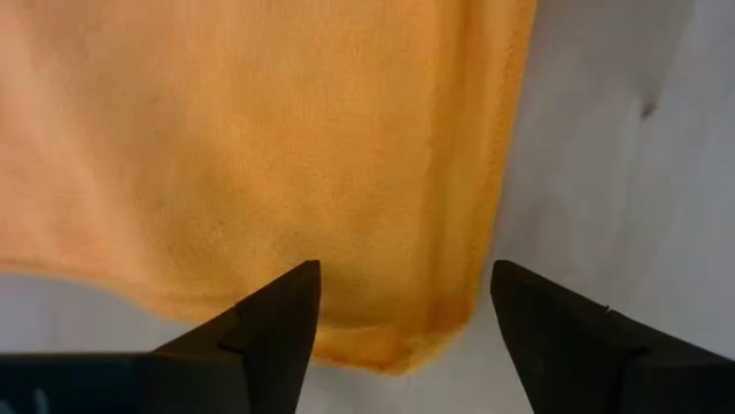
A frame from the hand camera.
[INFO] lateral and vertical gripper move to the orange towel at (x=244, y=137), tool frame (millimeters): 53 to the left and 36 up
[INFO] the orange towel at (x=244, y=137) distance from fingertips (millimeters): 70
